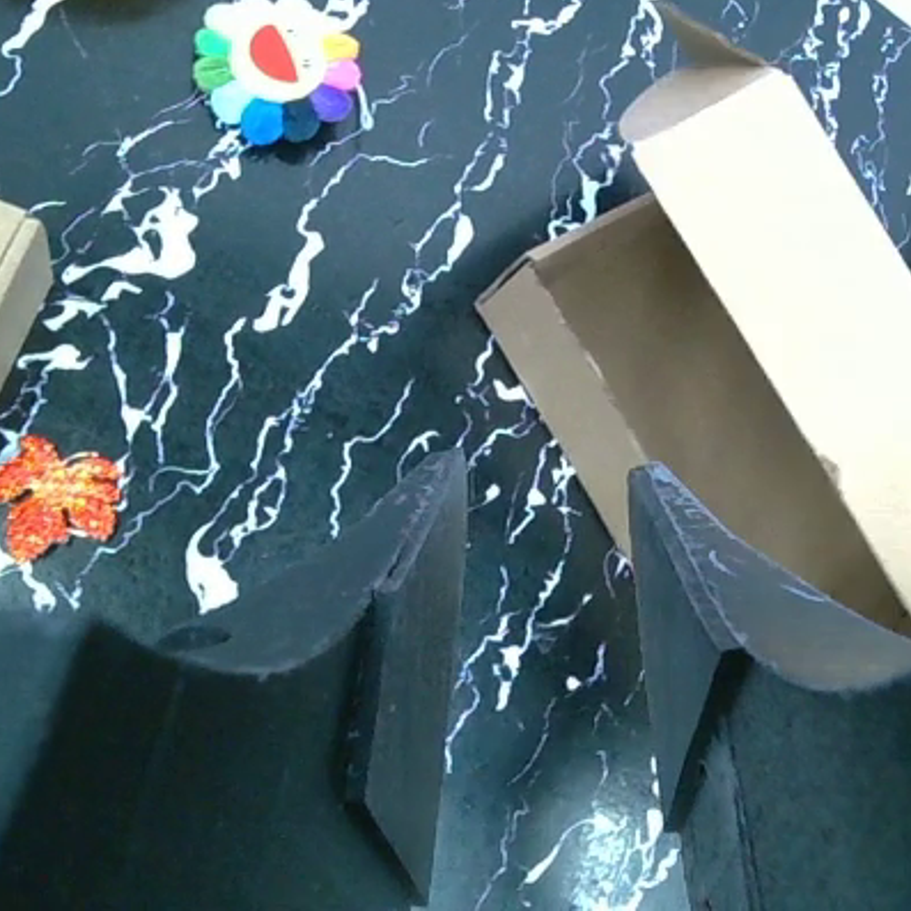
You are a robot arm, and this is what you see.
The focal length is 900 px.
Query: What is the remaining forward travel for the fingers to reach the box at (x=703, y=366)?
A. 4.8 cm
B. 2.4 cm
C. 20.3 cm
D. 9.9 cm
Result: C
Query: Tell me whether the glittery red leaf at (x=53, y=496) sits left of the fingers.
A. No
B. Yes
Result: B
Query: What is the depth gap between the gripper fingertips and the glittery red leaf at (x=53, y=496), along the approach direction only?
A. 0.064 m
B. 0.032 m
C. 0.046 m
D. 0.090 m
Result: D
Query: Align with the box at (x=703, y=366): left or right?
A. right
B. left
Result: A
